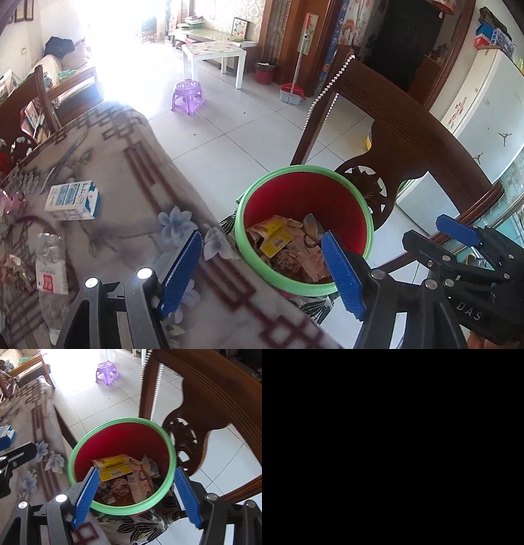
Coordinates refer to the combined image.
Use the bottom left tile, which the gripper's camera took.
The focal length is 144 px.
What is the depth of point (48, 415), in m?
0.39
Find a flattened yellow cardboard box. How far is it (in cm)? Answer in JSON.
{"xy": [112, 467], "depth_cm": 41.4}
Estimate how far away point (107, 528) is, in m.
0.40
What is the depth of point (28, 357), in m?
1.76
